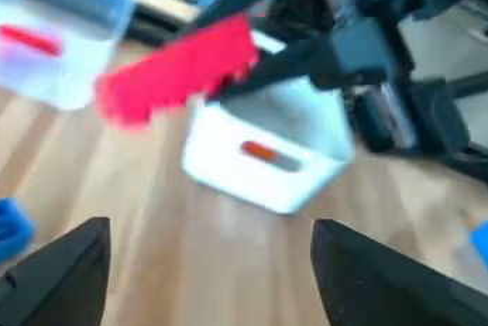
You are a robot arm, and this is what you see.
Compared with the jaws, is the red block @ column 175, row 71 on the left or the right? left
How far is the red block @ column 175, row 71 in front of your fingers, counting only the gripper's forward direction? 10.8 cm
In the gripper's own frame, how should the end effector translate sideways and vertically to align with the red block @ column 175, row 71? left: 1.2 cm, up: 2.4 cm
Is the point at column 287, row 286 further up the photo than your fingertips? no
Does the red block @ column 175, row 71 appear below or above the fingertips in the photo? above
